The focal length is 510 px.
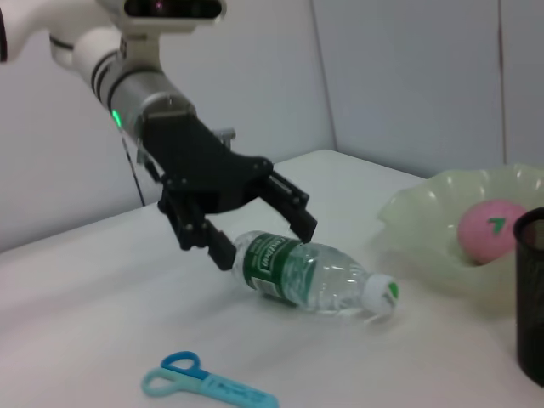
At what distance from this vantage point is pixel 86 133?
824mm

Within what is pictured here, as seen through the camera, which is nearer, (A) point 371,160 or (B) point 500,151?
(B) point 500,151

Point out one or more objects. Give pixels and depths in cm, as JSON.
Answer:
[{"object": "bottle", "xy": [310, 274], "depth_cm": 45.9}]

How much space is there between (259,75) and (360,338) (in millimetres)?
589

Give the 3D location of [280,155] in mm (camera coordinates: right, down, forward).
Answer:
(4, -93, 968)

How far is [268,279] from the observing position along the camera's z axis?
486mm

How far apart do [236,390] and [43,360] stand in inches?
8.56

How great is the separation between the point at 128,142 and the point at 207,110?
0.144 meters

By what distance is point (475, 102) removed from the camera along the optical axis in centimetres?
62.8

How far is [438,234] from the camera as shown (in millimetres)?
555

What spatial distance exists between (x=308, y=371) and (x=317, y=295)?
7.4 centimetres

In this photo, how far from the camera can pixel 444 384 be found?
36.9 cm

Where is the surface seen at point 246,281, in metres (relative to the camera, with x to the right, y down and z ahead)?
(-0.031, 0.077, 0.514)

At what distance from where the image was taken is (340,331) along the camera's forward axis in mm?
449

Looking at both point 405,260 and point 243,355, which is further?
point 405,260

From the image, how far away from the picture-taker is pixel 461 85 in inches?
25.23

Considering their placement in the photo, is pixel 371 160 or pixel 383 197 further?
pixel 371 160

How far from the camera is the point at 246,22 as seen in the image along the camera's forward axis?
2.845 ft
